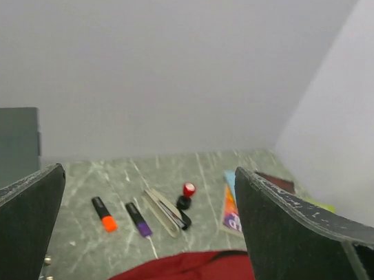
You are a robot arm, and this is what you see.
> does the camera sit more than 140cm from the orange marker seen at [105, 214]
no
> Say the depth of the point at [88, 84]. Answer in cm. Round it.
approximately 72cm
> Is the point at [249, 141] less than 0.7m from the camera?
no
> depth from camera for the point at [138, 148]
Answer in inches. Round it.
approximately 36in
